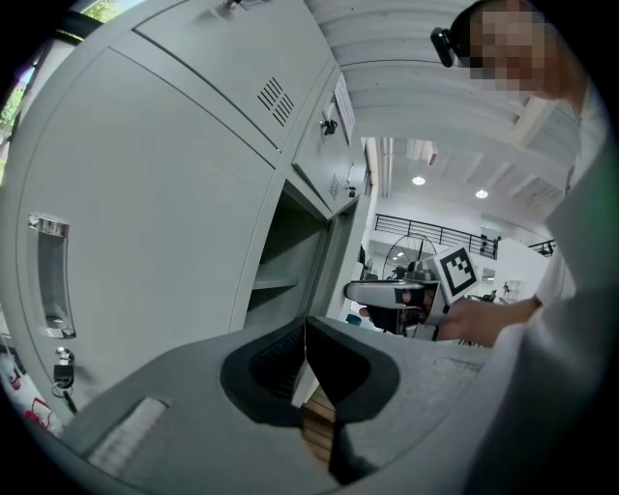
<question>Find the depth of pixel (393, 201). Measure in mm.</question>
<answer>Estimated at 5231 millimetres.</answer>
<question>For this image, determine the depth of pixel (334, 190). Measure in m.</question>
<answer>0.431 metres or so.</answer>
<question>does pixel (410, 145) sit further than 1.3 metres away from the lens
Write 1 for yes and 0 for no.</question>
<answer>1</answer>
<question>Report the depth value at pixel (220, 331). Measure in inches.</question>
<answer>About 7.2 inches.</answer>
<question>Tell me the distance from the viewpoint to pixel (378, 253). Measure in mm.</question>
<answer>Close to 5493 millimetres.</answer>
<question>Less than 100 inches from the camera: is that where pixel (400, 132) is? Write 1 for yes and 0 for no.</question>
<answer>1</answer>
